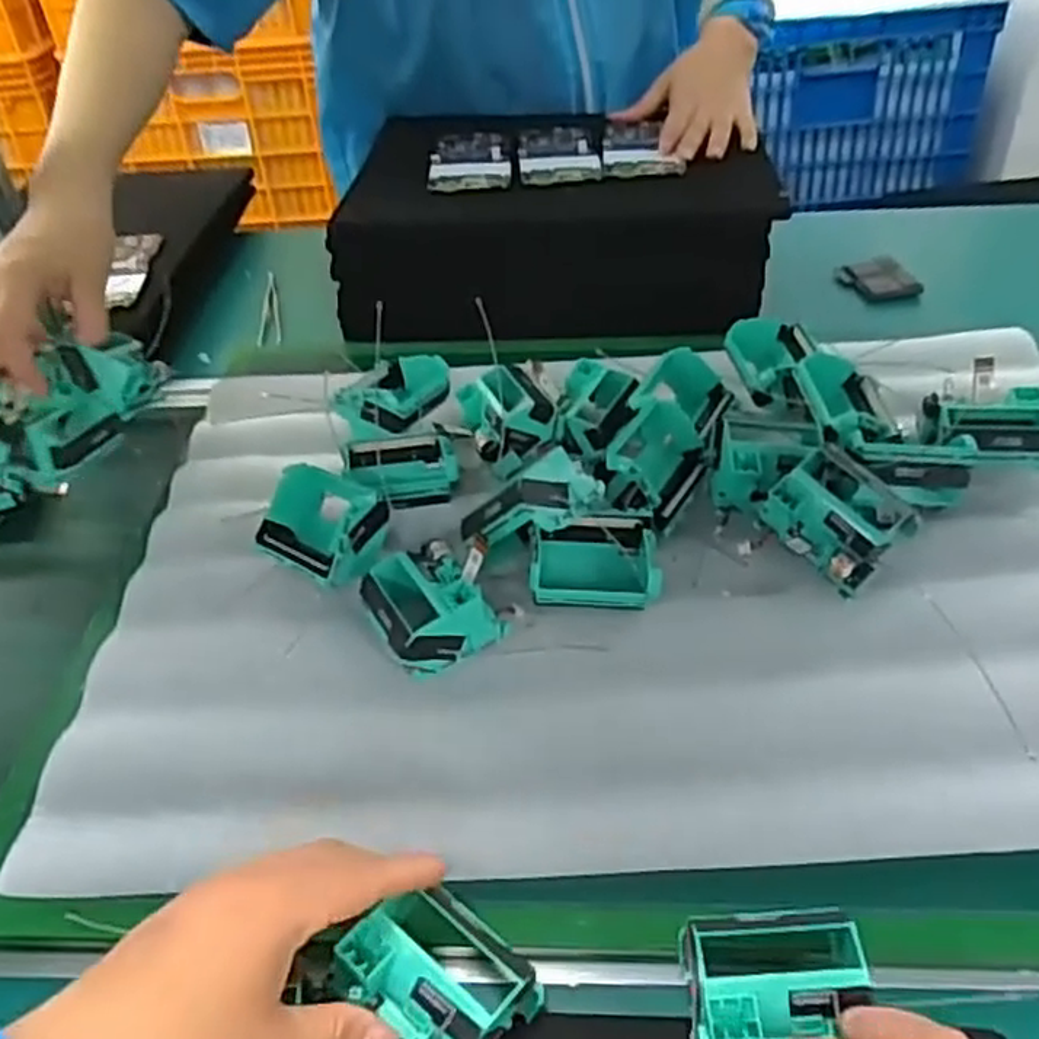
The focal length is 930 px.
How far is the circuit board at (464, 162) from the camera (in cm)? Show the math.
Opposite edges: (428, 162), (512, 163)
Actual size ≈ 7.2 cm
Size in the image = √((512 − 428)² + (163 − 162)²) = 84 px
Distance = focal length × actual size / size in the image = 930 × 7.2 / 84 = 79.7 cm
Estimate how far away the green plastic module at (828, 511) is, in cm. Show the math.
Opposite edges: (780, 478), (877, 563)
Actual size ≈ 7.1 cm
Size in the image = √((877 − 780)² + (563 − 478)²) = 129 px
Distance = focal length × actual size / size in the image = 930 × 7.1 / 129 = 51.2 cm
